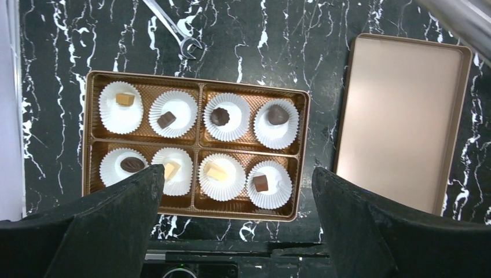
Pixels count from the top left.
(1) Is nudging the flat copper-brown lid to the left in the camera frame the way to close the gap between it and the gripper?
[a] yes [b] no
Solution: [a] yes
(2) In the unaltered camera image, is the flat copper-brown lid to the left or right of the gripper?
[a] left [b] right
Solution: [b] right
